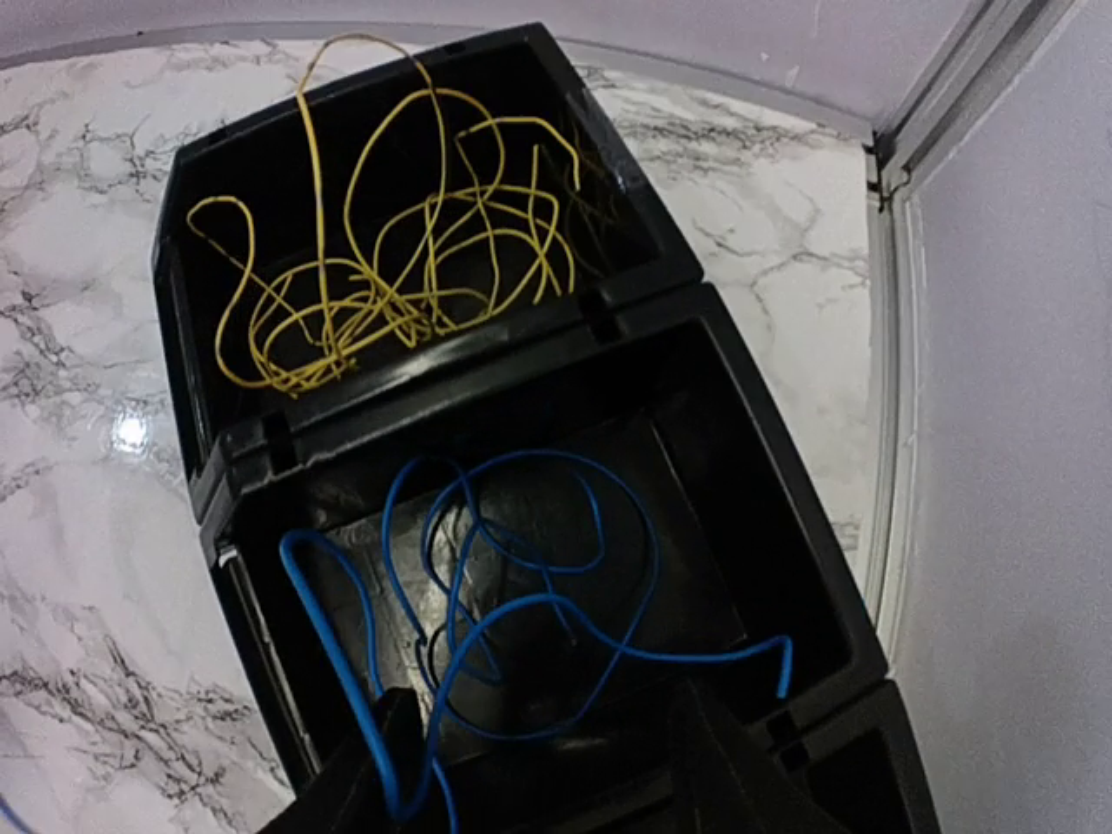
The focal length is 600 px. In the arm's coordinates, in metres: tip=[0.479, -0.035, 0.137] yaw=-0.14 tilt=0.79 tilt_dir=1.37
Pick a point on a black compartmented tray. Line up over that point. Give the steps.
Black compartmented tray: at (515, 70)
Spot straight below the gripper: (528, 662)
Error right in the picture ≈ -0.006 m
Error up in the picture ≈ 0.197 m
Picture right, in the arm's axes = (cos(yaw), sin(yaw)) = (cos(-0.14), sin(-0.14)) = (0.990, -0.140)
Picture up, in the arm's axes = (-sin(yaw), cos(yaw)) = (0.140, 0.990)
Move = error right × picture right + error up × picture up = -0.006 × (0.990, -0.140) + 0.197 × (0.140, 0.990) = (0.022, 0.196) m
Target = tip + move = (0.479, -0.035) + (0.022, 0.196) = (0.501, 0.161) m
Length of the move = √(0.022² + 0.196²) = 0.197 m
Lined up before the move (within 0.02 m)? 0.197 ≥ 0.02, so no
